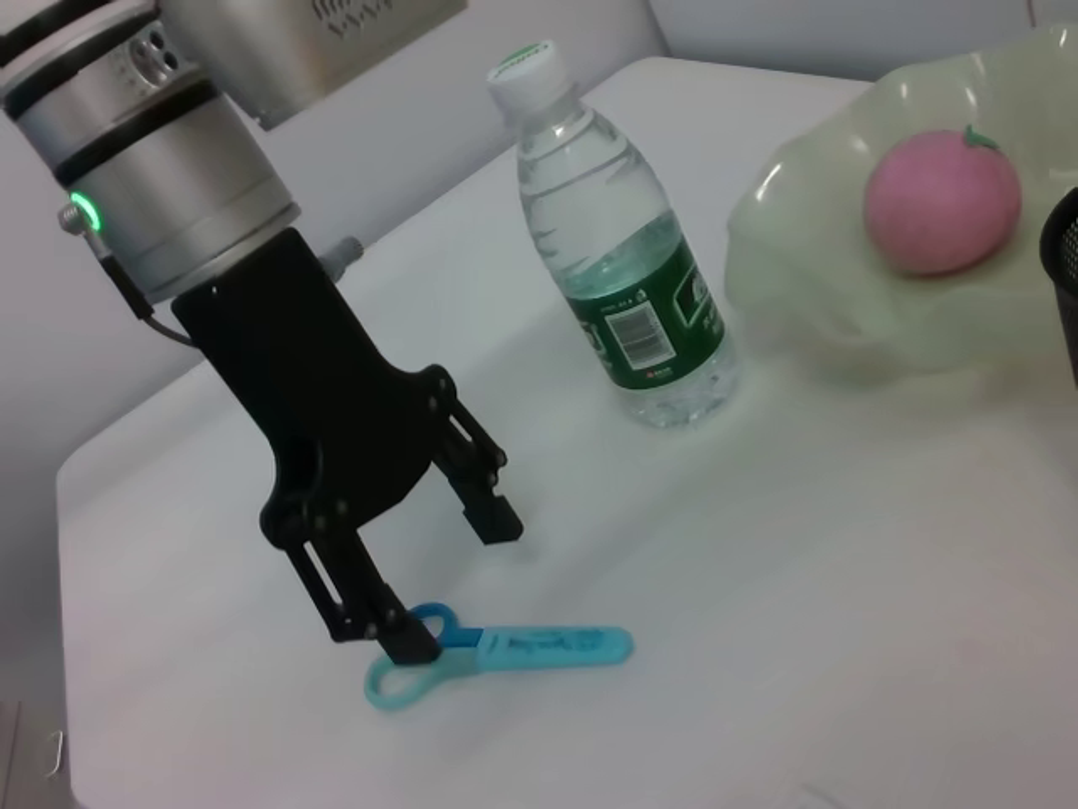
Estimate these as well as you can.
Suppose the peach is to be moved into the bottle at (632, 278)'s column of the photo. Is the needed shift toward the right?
no
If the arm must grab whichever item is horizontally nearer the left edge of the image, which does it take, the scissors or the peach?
the scissors
